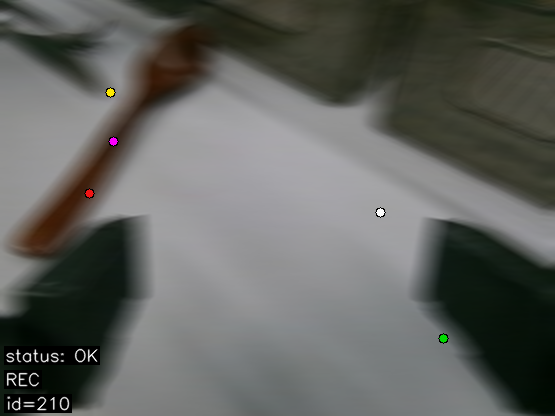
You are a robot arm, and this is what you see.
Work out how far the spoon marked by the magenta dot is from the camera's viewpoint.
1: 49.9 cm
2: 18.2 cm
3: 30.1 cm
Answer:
2
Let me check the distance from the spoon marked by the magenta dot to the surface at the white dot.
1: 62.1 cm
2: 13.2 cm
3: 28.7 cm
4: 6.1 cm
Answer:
2
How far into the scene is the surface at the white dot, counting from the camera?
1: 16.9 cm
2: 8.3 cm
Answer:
1
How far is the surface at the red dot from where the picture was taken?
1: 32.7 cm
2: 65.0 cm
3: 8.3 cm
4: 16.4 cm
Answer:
4
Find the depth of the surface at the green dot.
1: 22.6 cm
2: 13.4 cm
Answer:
2
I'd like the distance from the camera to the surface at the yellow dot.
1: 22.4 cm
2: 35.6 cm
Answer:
1
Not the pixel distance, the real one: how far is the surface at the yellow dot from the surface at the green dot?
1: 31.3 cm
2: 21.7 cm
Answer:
2
